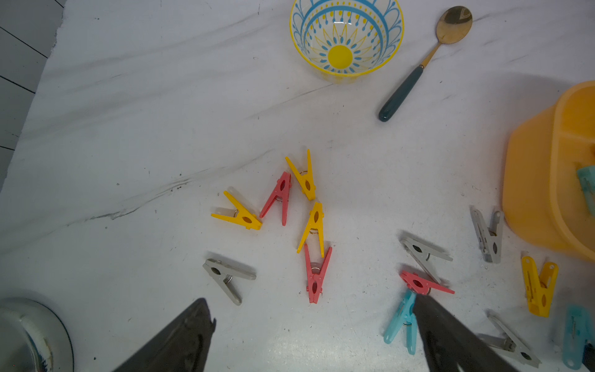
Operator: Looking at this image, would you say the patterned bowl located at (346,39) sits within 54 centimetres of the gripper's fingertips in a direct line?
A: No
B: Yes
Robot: B: Yes
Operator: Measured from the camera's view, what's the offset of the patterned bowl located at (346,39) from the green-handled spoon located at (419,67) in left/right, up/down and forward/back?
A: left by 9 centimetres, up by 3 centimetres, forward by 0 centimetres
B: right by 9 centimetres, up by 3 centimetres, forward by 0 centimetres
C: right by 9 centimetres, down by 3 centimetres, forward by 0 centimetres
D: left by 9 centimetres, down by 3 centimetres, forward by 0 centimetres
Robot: A: left by 9 centimetres, up by 3 centimetres, forward by 0 centimetres
